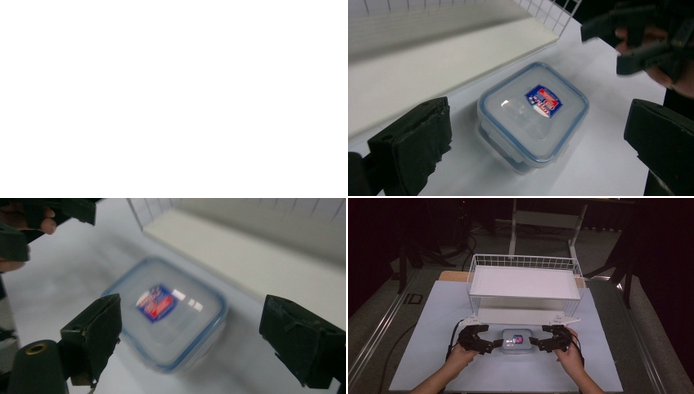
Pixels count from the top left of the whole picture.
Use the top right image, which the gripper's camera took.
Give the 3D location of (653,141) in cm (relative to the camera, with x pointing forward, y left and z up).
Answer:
(7.3, -5.6, -1.8)

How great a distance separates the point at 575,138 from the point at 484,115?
14.3cm

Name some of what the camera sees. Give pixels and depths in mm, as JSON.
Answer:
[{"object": "container", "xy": [533, 112], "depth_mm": 179}]

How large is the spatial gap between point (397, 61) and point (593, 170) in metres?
0.270

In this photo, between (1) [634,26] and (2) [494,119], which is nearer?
(2) [494,119]

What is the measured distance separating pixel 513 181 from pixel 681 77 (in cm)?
24.8

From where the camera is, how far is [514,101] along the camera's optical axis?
18.0cm

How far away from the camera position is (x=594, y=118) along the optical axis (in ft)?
0.926

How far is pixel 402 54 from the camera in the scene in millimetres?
210

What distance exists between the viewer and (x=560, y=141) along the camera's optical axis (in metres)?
0.171

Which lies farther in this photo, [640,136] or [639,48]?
[639,48]

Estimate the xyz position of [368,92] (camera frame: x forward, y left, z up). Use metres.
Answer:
(0.171, 0.147, 0.005)

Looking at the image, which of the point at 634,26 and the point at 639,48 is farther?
the point at 634,26

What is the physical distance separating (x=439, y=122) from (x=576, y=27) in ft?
1.582

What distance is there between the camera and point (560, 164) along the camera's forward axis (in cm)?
21.1

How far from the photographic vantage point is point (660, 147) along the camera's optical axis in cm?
7.0

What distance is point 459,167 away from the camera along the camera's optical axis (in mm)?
172

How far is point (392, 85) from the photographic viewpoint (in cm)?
18.3
